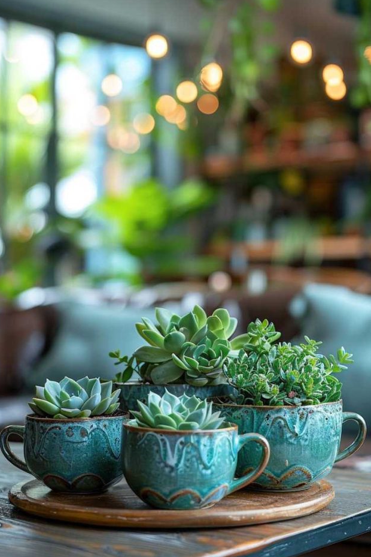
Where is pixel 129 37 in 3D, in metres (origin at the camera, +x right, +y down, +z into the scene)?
(-0.40, -1.73, 6.42)

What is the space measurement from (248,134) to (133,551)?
5878mm

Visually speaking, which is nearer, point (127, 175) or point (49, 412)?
point (49, 412)

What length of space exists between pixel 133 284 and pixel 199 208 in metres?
0.75

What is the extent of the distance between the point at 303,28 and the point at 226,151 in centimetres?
273

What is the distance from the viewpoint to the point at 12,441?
2278 mm

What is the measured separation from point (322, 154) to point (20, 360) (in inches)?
128

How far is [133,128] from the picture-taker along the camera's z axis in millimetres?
6444

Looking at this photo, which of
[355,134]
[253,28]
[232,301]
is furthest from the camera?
[355,134]

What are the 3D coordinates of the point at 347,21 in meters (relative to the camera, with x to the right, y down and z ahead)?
(1.26, -1.99, 6.90)

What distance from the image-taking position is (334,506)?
1091 millimetres

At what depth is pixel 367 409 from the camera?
2357mm

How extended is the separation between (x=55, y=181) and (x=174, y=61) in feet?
4.69

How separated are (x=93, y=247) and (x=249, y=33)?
249 cm

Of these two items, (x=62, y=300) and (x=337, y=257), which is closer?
(x=62, y=300)

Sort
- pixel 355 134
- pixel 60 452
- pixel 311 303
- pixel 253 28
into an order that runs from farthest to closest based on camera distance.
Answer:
pixel 355 134
pixel 253 28
pixel 311 303
pixel 60 452

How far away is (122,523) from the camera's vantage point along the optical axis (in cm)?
99

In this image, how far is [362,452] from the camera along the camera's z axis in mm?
2056

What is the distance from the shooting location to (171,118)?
5.21 m

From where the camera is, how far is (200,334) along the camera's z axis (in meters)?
1.15

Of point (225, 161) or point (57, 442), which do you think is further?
point (225, 161)

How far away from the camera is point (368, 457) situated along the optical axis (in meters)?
1.94

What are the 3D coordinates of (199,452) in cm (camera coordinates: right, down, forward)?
(2, 19, 96)
